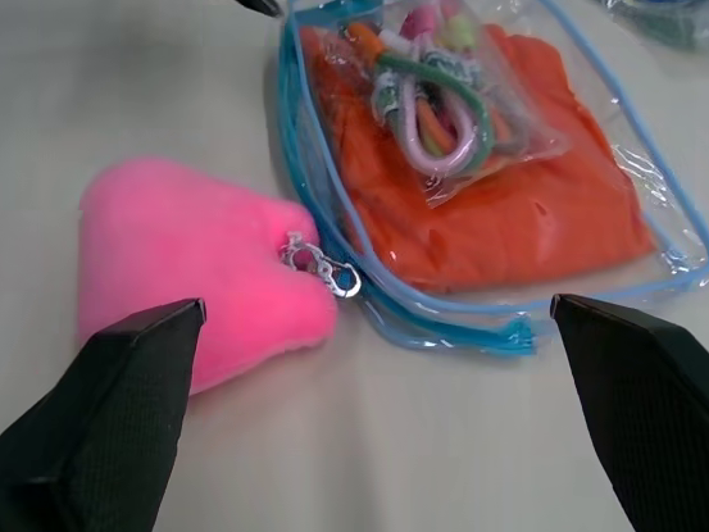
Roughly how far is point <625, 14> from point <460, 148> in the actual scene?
36.6 cm
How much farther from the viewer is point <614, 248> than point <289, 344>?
5.8 cm
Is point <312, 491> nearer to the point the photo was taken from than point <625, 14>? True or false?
True
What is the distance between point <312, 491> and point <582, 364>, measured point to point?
11.5 cm
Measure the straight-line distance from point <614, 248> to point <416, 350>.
11.7 cm
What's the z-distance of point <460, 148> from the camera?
22.0 cm
